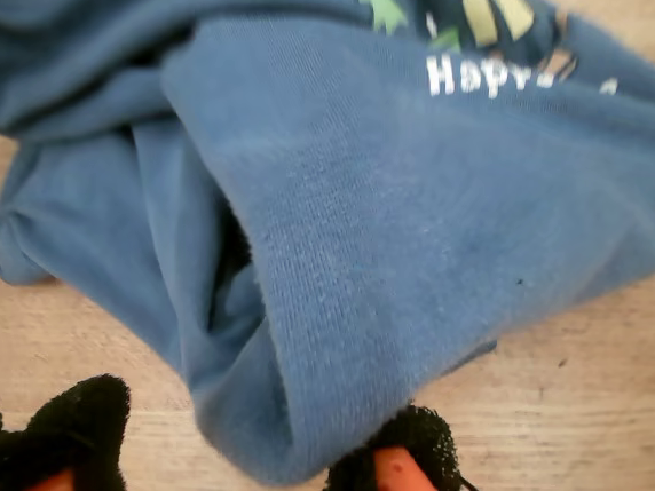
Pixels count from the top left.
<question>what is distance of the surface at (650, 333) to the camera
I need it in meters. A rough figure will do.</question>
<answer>It's roughly 0.15 m from the lens.</answer>
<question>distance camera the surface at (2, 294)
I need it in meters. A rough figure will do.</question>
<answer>Its depth is about 0.18 m.</answer>
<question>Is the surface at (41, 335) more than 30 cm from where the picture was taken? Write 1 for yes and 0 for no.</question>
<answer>0</answer>
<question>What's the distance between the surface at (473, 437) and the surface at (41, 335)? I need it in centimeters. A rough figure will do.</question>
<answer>My estimate is 19 cm.</answer>
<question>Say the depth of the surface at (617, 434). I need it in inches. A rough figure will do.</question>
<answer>6 in.</answer>
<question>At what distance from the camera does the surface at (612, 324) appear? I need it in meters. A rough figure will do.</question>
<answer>Estimated at 0.15 m.</answer>
